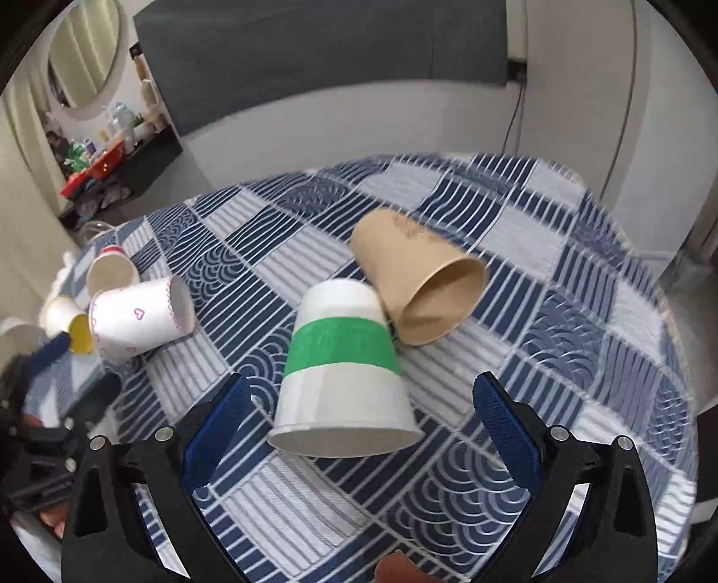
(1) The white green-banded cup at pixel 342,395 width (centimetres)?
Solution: 5.9 centimetres
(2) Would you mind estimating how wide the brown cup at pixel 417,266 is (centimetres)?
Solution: 5.2 centimetres
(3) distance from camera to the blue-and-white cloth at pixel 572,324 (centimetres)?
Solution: 17.3 centimetres
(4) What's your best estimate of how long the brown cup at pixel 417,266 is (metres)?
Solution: 0.094 metres
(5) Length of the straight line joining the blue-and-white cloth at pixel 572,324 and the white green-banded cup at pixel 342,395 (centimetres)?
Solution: 19.2 centimetres
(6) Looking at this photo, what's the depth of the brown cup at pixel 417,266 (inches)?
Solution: 5.8 inches
